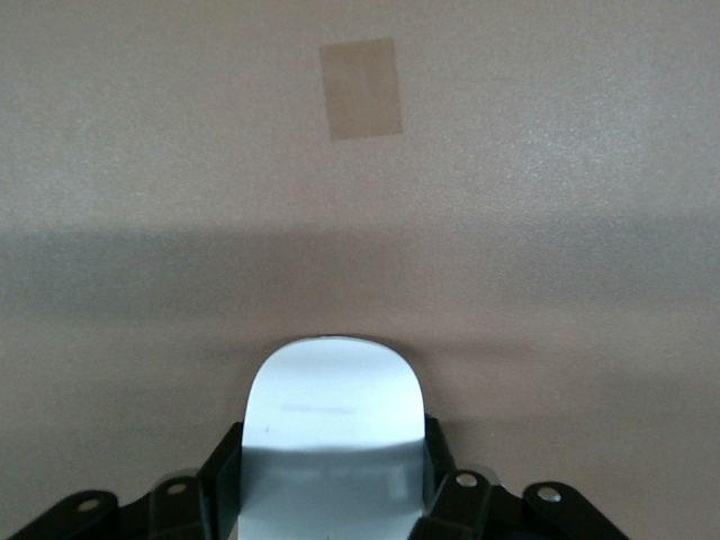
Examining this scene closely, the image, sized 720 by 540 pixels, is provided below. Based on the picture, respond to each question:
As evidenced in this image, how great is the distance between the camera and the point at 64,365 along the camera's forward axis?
0.147 m

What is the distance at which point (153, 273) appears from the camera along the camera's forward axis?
0.144m

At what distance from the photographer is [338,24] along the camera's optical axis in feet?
0.443

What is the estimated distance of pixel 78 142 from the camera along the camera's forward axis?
138 millimetres

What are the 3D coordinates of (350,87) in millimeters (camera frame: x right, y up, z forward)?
(-4, 59, 138)

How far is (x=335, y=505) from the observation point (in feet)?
0.432

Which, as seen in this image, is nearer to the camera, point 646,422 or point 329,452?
point 329,452

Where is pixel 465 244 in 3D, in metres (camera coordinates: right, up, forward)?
(0.034, 0.010, 0.145)

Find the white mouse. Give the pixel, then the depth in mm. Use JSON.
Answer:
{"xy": [336, 394], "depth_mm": 135}

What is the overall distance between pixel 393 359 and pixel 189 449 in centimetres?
7.9

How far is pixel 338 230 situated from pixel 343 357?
41 millimetres

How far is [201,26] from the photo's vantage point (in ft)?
0.442

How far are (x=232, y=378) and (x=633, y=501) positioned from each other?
0.150 meters

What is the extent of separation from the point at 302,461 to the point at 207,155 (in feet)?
0.330

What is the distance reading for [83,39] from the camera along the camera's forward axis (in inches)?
5.30

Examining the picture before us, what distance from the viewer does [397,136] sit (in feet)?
0.459
